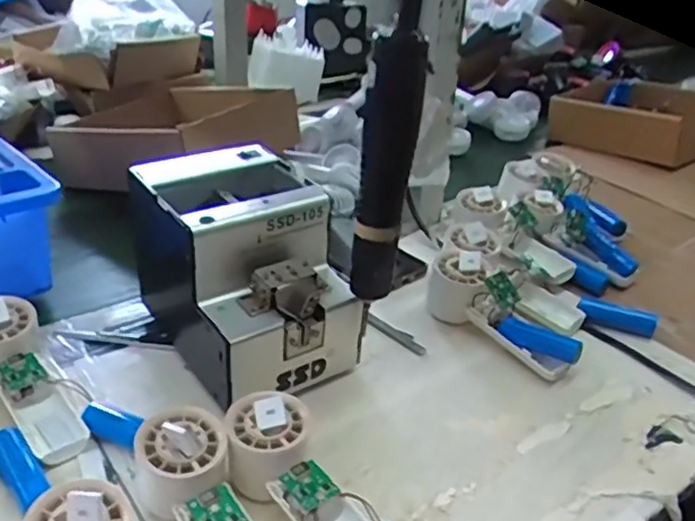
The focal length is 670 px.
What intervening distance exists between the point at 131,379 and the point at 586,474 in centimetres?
36.6

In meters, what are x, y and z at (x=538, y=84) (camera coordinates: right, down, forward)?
(0.390, -0.360, 1.359)

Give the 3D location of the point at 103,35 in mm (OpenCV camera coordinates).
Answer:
(-397, -365, 1081)

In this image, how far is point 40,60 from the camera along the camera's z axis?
999 mm

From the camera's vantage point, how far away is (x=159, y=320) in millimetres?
597

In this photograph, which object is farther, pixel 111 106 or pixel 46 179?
pixel 111 106

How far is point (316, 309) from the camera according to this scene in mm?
520

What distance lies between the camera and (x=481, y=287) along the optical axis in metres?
0.607

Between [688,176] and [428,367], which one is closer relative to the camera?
[428,367]

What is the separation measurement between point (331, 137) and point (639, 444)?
2.147ft

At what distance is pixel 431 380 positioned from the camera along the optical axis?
57.3 cm

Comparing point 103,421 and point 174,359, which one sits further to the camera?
point 174,359

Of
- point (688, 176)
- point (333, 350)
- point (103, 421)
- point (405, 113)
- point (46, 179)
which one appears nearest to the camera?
point (405, 113)

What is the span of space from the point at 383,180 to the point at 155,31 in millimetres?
785

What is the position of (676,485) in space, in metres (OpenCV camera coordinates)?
(0.240, 0.164, 0.485)

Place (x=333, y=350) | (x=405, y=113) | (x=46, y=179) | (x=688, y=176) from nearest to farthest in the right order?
(x=405, y=113)
(x=333, y=350)
(x=46, y=179)
(x=688, y=176)

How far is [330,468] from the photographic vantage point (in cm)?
47.6

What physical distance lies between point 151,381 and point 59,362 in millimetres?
85

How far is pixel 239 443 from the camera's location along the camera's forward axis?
1.423ft

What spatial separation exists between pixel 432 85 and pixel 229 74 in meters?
0.487

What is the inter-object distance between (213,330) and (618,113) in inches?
29.94

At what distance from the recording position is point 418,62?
1.450 ft

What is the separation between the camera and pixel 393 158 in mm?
461
